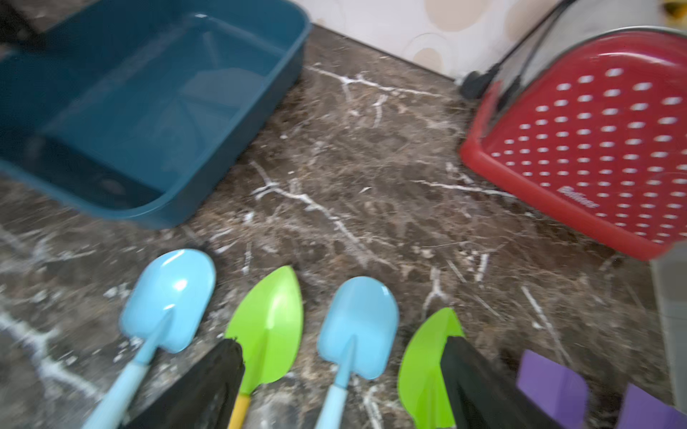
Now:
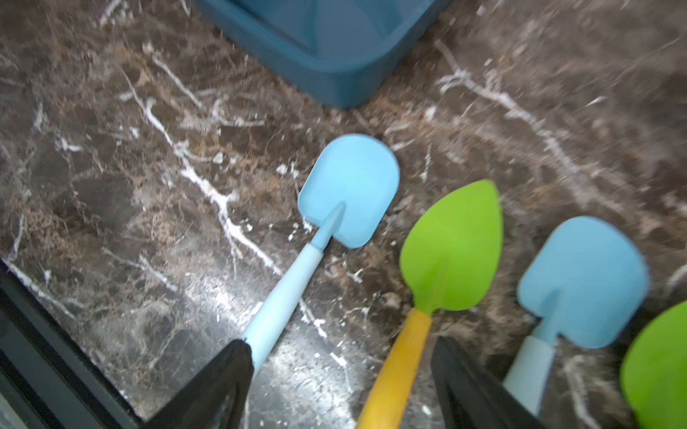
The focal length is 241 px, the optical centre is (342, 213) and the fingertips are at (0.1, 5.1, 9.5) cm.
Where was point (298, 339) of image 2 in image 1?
out of view
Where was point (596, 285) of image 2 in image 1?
[371, 326]
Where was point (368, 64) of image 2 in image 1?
[168, 201]
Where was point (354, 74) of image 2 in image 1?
[160, 209]
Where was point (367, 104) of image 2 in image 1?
[194, 219]
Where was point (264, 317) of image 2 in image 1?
out of view
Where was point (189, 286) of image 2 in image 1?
out of view
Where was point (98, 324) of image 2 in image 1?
out of view
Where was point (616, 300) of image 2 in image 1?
[383, 333]
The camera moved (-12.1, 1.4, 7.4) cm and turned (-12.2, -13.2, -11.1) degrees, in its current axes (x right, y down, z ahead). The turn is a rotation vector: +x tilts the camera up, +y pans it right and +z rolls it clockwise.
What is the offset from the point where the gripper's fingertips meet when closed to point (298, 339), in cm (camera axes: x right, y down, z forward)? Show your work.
Match in image 1: out of view, so can't triangulate
Depth ≈ 19.7 cm
Right of the camera ≈ -3.6 cm
Down from the camera ≈ 9.7 cm
Offset = (right, down, depth) − fingertips = (-3.6, 9.7, 19.7) − (0.1, 5.1, 9.5) = (-3.7, 4.6, 10.2) cm
Would the fingertips close on that exact spot? no
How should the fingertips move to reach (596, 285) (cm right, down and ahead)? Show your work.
Match in image 1: (371, 326)
Lens distortion: small
Corrected for the turn = (371, 326) rotated by (12.2, 13.2, 11.1) degrees = (408, 280)
Parallax in x = 408 − 596 = -188 px
Pixels from centre = 408 − 342 = 66 px
Depth = (focal length × move right − pixels from centre × move ahead) ÷ parallax = (241 × (-12.1) − 66 × 7.4) ÷ (-188) = (-2916.1 − 488.4) ÷ (-188) = -3404.5 ÷ (-188) = 18.1 cm
Right of the camera ≈ 19.2 cm
Down from the camera ≈ 5.1 cm
Offset = (right, down, depth) − fingertips = (19.2, 5.1, 18.1) − (0.1, 5.1, 9.5) = (19.1, 0.0, 8.6) cm
Would the fingertips close on that exact spot? no
